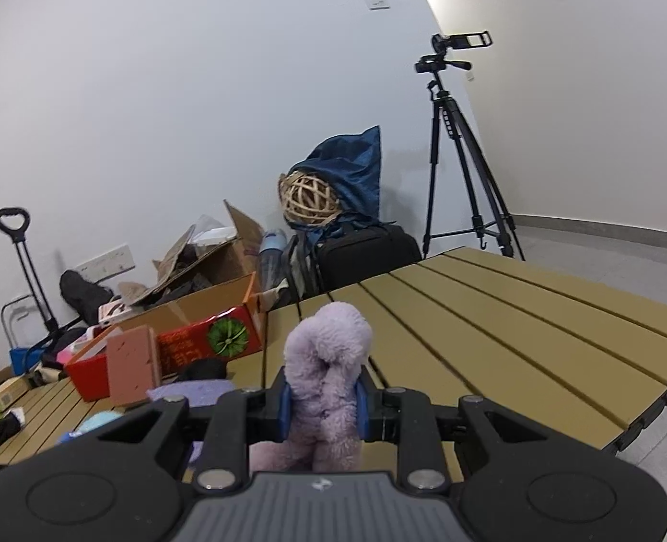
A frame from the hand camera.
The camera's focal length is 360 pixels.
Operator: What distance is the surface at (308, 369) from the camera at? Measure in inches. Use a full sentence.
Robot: Looking through the camera, the surface at (308, 369) is about 4.8 in away.
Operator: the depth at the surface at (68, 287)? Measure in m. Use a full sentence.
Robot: In this image, the depth of the surface at (68, 287) is roughly 1.055 m.
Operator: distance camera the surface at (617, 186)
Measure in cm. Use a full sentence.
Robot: The camera is separated from the surface at (617, 186) by 167.8 cm.
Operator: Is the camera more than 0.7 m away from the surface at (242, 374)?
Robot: no
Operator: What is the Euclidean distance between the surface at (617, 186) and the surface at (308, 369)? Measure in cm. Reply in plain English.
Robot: Straight-line distance, the surface at (617, 186) to the surface at (308, 369): 245.7 cm.
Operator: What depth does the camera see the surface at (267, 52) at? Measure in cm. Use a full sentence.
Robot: The distance between the lens and the surface at (267, 52) is 114.5 cm.
